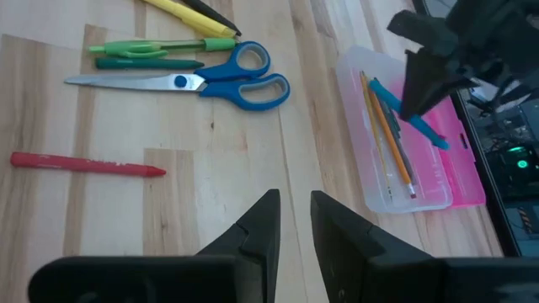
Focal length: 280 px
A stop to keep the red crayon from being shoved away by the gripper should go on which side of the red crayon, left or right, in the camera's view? left
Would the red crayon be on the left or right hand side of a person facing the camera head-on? right
